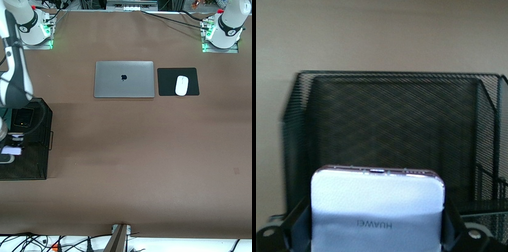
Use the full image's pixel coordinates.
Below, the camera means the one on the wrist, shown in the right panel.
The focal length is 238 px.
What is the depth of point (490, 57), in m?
0.363
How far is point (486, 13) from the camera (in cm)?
35.6
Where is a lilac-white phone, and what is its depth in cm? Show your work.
Pixel: (377, 214)
Opposite edges: (311, 214), (442, 214)
Size in the image = 442 - 311 = 131 px
Real size ≈ 7.2 cm
Distance = focal length × real size / size in the image = 238 × 7.2 / 131 = 13.1 cm
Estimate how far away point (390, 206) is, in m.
0.128
